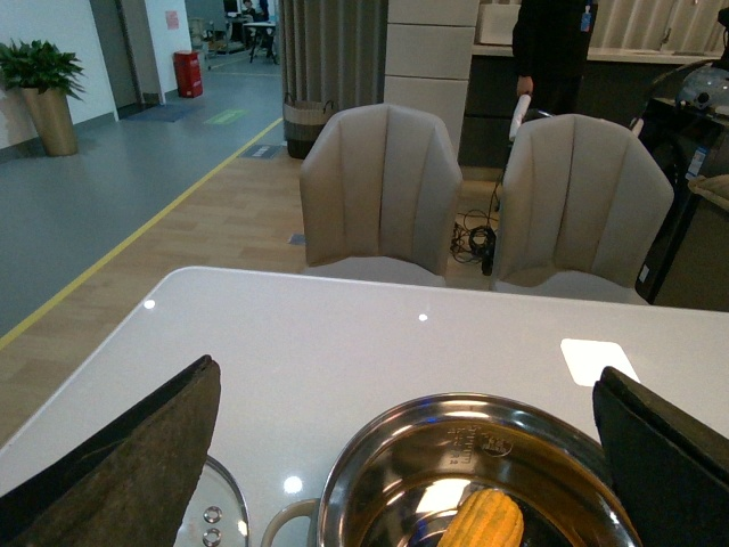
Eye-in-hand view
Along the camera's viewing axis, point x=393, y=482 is 0.383 m out.
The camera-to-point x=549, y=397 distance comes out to 0.588 m.
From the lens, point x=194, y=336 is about 0.686 m away.
